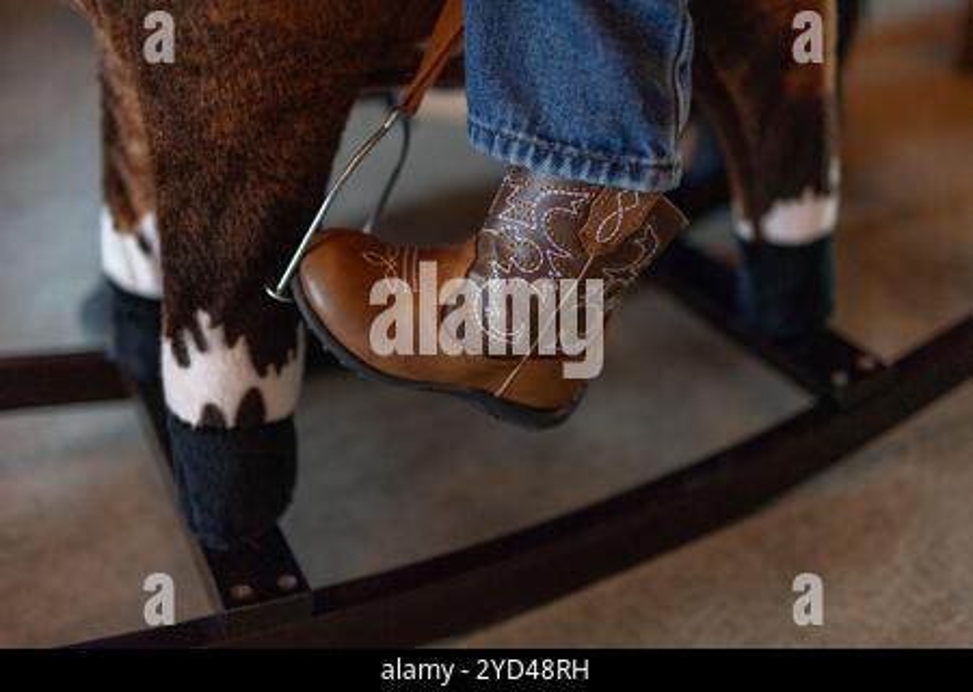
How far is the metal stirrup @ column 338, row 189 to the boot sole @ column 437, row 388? 136 millimeters.
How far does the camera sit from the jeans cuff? 1133 millimeters.
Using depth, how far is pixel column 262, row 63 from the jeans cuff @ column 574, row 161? 182 millimeters.
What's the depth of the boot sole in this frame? 1224 millimeters.
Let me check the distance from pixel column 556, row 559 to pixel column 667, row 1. 395 millimeters.
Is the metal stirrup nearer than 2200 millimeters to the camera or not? Yes.
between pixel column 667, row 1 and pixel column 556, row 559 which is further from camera Pixel column 556, row 559.
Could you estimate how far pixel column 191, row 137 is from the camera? 1157 millimeters.
